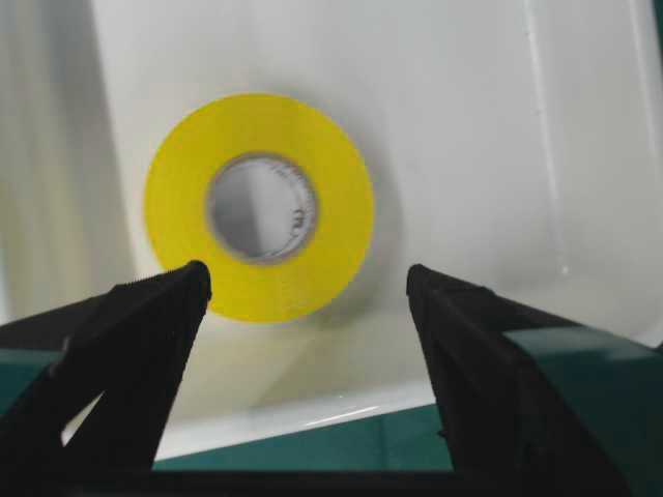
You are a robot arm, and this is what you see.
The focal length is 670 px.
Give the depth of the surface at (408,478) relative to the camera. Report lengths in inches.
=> ~3.3 in
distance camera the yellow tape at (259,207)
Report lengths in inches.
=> ~9.2 in
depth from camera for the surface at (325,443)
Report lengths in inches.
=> ~9.5 in
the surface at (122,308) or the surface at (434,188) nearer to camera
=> The surface at (122,308)
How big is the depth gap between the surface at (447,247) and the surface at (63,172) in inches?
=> ~1.3 in
